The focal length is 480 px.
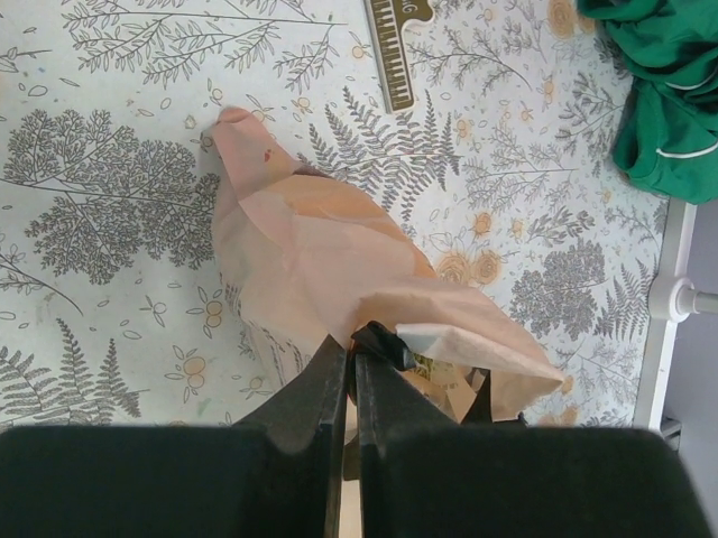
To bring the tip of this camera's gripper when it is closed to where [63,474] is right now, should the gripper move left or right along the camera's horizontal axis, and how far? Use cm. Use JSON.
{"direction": "left", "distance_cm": 1.7}

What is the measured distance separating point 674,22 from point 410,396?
18.98 inches

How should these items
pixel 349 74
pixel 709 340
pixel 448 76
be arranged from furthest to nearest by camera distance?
1. pixel 709 340
2. pixel 448 76
3. pixel 349 74

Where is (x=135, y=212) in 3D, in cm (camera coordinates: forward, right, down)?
(26.5, -12.3, -3.1)

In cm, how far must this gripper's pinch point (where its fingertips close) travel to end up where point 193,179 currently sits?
17.6

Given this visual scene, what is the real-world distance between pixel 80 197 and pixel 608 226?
19.42 inches

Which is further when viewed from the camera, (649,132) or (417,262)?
(649,132)

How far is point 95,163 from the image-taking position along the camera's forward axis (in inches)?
9.92

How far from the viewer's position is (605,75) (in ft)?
1.592

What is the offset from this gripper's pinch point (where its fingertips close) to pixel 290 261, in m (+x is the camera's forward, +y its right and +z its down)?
(0.031, -0.024, -0.023)

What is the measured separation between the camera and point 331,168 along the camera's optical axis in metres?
0.328

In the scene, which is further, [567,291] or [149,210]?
[567,291]

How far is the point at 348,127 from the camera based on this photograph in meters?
0.331

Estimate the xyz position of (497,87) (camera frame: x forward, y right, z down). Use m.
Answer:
(0.404, 0.116, -0.152)

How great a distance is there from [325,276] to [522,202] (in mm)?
328

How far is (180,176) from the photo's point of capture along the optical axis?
0.276 meters

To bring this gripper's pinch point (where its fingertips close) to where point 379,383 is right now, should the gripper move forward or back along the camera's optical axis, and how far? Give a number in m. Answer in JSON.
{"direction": "back", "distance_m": 0.053}

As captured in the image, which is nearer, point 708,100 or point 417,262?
point 417,262

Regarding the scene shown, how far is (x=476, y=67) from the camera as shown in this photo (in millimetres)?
389

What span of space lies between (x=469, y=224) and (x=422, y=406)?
1.102 ft

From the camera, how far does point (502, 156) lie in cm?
41.7

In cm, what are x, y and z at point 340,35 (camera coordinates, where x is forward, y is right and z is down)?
(32.1, -1.2, -15.5)

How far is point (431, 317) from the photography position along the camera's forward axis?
0.424ft

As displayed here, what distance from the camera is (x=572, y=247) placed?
1.597 feet

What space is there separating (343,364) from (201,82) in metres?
0.229

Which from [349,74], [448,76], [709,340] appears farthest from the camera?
[709,340]

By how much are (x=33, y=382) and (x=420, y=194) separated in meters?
0.275
